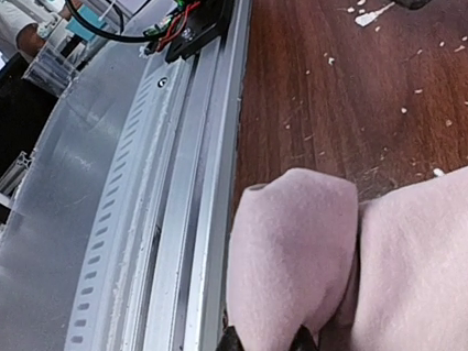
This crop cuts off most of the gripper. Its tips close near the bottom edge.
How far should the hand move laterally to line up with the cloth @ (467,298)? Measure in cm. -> right by 4.6 centimetres
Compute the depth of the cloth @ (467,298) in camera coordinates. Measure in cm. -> ~7.3 centimetres
